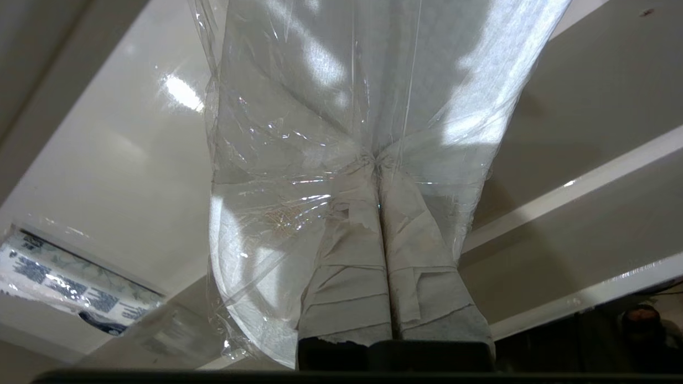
1. Who is nearer to the camera, point column 70, row 269 or point column 678, row 71? Answer in a sentence.
Of point column 70, row 269 and point column 678, row 71, nearest the camera position is point column 678, row 71.
2. How far do you reckon point column 678, row 71 is from point column 475, row 273? No need to be exact. Answer in a sentence.
Measured point to point, point column 678, row 71 and point column 475, row 273 are 174mm apart.
3. How far back from the lens is point column 48, row 106? No need to be exact. Answer in a sentence.
Measured from the camera, point column 48, row 106 is 314mm away.
4. How far back from the lens is point column 475, row 273? No need to be exact. Answer in a sentence.
Relative to the camera, point column 475, row 273 sits at a depth of 246mm.
5. Tell me the distance between the camera and point column 145, row 46. No need to be exact. Answer in a sentence.
The photo places point column 145, row 46 at a depth of 277mm.
6. depth of point column 140, row 60
No need to be exact. Answer in a sentence.
Point column 140, row 60 appears at a camera distance of 284mm.
7. Estimate how far from the lens point column 593, row 150 is. No need to be exact. Answer in a sentence.
The distance between the lens and point column 593, row 150 is 224mm.
